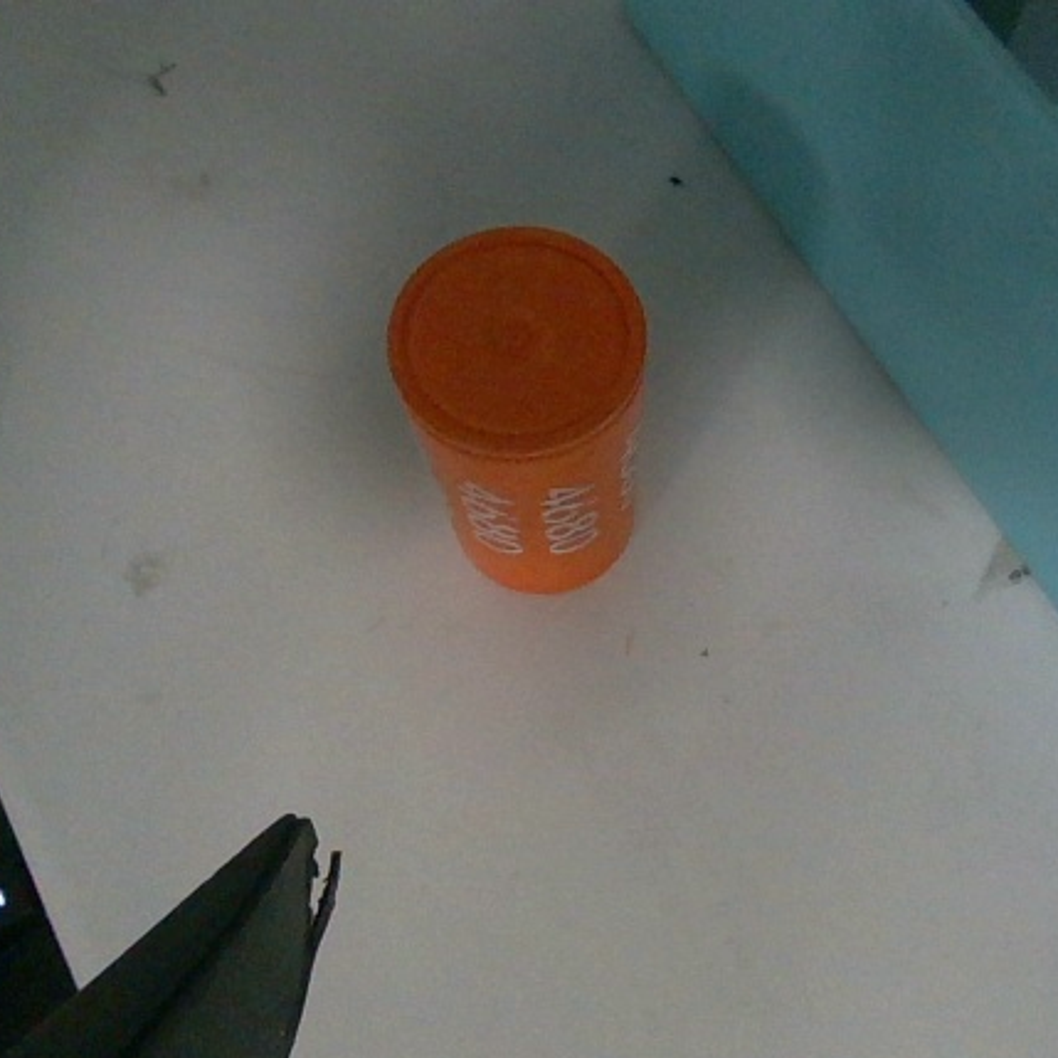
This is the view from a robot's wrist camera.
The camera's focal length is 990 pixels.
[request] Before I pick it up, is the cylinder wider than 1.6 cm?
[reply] yes
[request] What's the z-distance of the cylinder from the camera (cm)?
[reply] about 16 cm
